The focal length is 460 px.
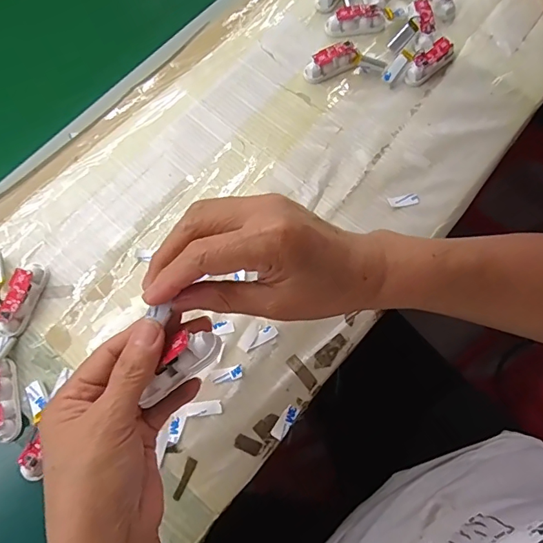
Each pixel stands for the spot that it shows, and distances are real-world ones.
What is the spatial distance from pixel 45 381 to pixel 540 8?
24.36 inches

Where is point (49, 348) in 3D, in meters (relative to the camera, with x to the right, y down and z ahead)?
(-0.181, 0.062, 0.378)

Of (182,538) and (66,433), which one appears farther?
(182,538)

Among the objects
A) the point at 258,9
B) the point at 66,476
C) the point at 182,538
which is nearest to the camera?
the point at 66,476

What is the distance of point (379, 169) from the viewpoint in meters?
0.424

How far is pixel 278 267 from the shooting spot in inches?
9.73

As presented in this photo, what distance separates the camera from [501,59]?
18.16 inches

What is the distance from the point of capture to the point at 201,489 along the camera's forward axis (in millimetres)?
339

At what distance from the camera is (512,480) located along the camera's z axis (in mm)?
375

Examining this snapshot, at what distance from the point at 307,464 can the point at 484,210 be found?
79.4 centimetres

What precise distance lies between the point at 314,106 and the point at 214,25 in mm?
151

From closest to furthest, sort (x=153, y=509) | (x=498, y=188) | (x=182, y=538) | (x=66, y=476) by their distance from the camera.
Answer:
1. (x=66, y=476)
2. (x=153, y=509)
3. (x=182, y=538)
4. (x=498, y=188)

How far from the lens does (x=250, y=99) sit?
455 mm

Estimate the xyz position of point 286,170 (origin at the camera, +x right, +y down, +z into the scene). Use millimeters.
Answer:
(14, -95, 426)

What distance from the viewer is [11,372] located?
366mm

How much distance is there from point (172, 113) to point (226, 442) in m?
0.309

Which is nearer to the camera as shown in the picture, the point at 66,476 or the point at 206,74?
the point at 66,476

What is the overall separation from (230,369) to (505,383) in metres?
0.471

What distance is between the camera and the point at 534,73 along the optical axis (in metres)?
0.451

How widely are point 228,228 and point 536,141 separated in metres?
0.826

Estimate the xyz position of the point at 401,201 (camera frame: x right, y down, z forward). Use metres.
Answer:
(0.119, -0.063, 0.411)

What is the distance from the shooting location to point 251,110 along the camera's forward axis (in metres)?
0.450

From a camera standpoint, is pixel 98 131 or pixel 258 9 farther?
pixel 258 9
